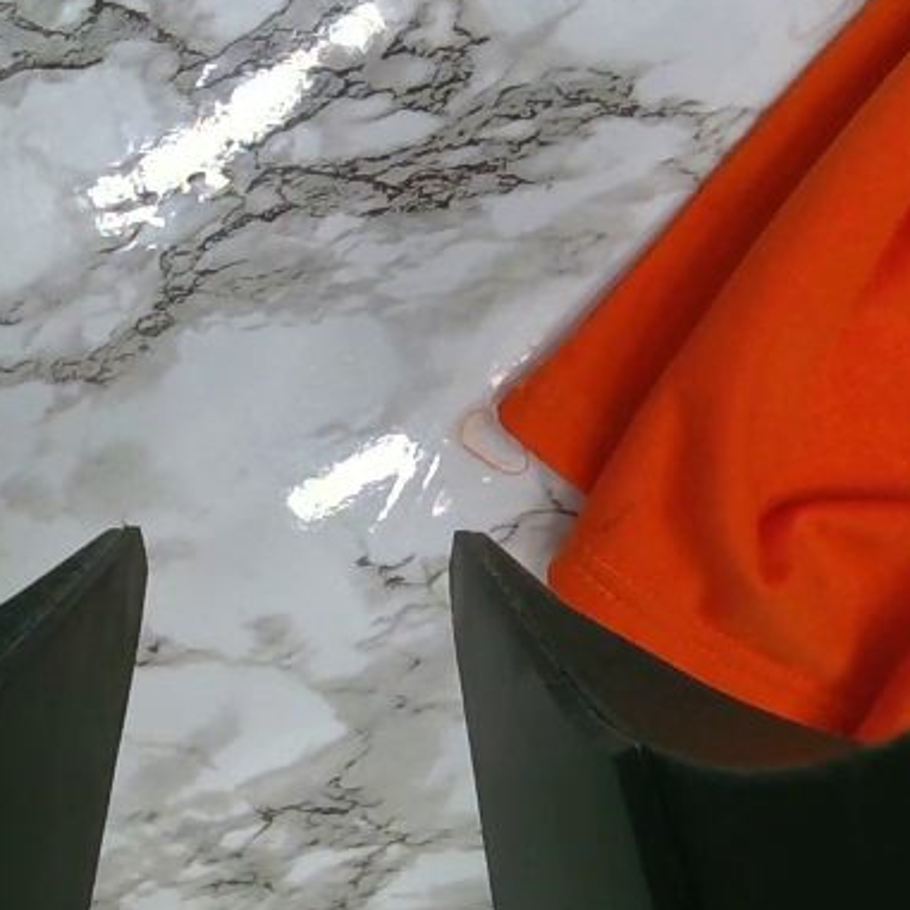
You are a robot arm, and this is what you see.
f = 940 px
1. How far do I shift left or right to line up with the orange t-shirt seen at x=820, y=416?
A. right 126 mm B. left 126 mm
A
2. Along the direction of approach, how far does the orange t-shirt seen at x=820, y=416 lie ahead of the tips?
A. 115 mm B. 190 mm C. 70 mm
C
